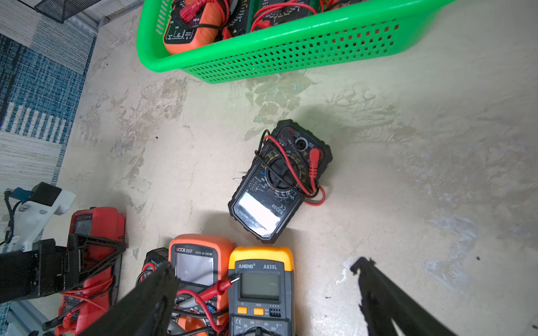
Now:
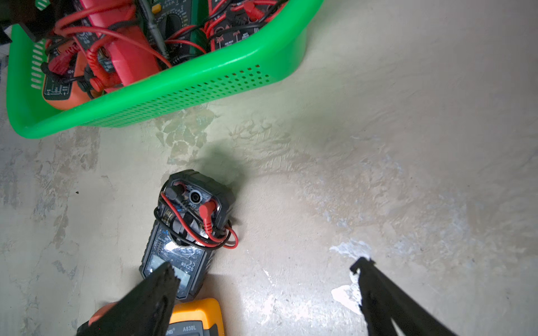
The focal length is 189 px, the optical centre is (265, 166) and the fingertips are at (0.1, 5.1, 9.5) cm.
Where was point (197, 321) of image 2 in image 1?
[279, 262]
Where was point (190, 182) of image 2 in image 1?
[299, 129]
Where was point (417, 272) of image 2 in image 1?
[534, 259]
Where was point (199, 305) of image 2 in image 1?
[280, 248]
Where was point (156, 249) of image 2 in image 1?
[250, 187]
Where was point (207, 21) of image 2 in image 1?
out of view
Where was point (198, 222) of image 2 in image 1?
[299, 168]
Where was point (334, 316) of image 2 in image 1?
[424, 288]
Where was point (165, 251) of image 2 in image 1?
[258, 191]
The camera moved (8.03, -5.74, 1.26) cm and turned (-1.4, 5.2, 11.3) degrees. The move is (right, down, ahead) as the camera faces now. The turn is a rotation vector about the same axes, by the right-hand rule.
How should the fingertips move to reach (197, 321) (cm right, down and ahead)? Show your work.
Match in image 1: (279, 262)
Lens distortion: small
Without the rotation = (279, 262) rotated by (1.4, -5.2, -11.3) degrees = (280, 253)
Parallax in x = 280 - 197 = 83 px
Pixels from centre = 280 - 265 = 15 px
Depth = (focal length × move right - pixels from centre × move ahead) / parallax = (189 × 8.03 - 15 × 1.26) / 83 = (1517.67 - 18.9) / 83 = 1498.77 / 83 = 18.1 cm
Right of the camera ≈ -6.6 cm
Down from the camera ≈ 13.9 cm
From the fingertips = (right, down, depth) - fingertips = (-6.6, 13.9, 18.1) - (0.1, 5.1, 9.5) = (-6.7, 8.8, 8.6) cm
Would closing now pinch that exact spot? no
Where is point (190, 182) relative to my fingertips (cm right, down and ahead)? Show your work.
Match in image 1: (299, 129)
Lens distortion: small
Without the rotation = (299, 129) rotated by (1.4, -5.2, -11.3) degrees = (273, 120)
Parallax in x = 273 - 190 = 83 px
Pixels from centre = 273 - 265 = 8 px
Depth = (focal length × move right - pixels from centre × move ahead) / parallax = (189 × 8.03 - 8 × 1.26) / 83 = (1517.67 - 10.08) / 83 = 1507.59 / 83 = 18.2 cm
Right of the camera ≈ -7.3 cm
Down from the camera ≈ 1.4 cm
From the fingertips = (right, down, depth) - fingertips = (-7.3, 1.4, 18.2) - (0.1, 5.1, 9.5) = (-7.4, -3.7, 8.7) cm
Would closing now pinch that exact spot? no
